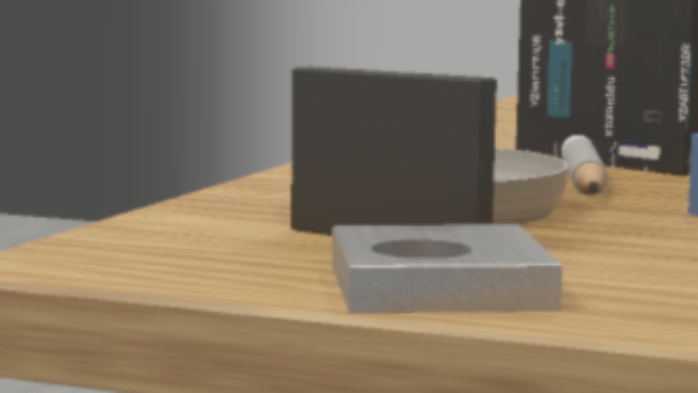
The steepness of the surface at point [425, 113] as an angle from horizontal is 90°.
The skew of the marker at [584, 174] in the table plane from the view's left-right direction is 85°.
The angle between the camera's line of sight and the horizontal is 9°.
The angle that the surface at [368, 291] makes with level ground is 90°.
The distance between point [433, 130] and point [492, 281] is 9 centimeters.
